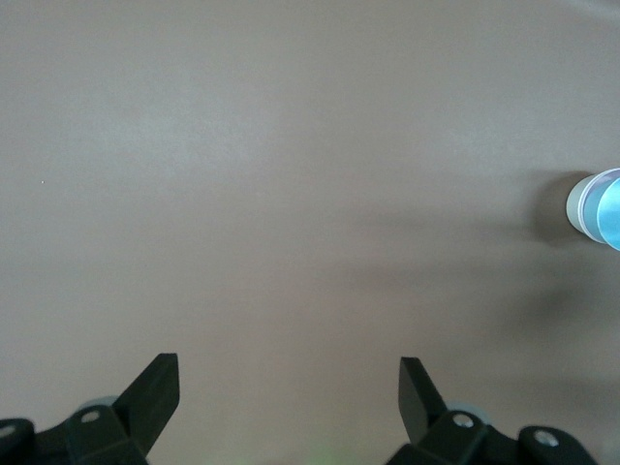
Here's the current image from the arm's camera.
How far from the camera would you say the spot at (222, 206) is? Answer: 23.9 in
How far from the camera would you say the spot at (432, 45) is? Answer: 22.8 in
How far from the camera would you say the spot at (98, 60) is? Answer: 22.4 in
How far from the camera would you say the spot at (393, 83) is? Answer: 23.0 in
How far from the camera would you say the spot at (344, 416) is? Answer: 26.3 in
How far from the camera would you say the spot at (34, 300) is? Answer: 24.5 in
